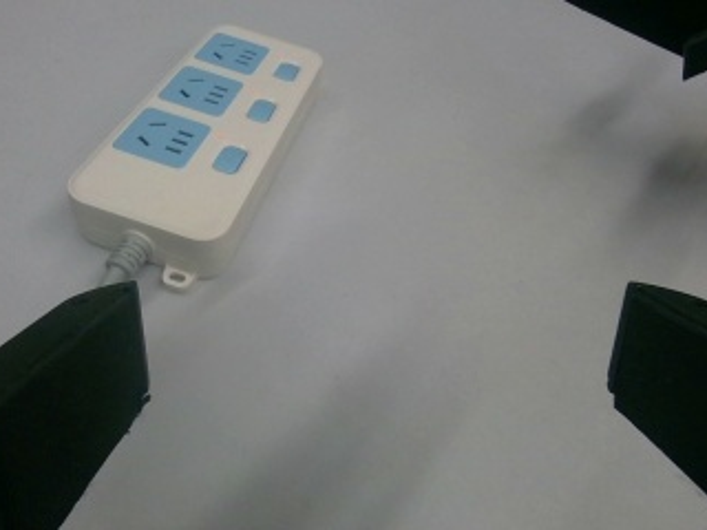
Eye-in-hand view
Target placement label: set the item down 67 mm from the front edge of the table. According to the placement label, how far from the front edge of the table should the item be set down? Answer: The item should be set down 67 mm from the front edge of the table.
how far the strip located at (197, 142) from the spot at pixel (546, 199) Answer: 8.3 inches
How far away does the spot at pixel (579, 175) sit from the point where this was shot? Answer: 12.9 inches
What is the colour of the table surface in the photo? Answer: Light grey.
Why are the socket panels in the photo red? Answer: They are blue, not red.
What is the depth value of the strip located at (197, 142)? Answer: 8.8 inches
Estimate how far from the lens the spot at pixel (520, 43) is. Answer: 16.9 inches
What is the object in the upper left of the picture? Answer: It is a power strip with three sockets and three switches.
